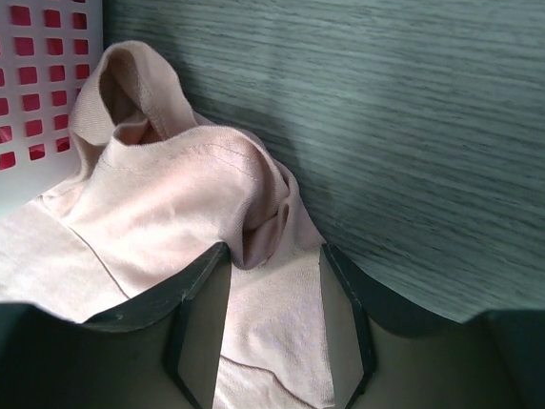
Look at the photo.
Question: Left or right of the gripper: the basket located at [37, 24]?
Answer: Left.

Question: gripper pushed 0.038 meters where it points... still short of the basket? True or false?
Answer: True.

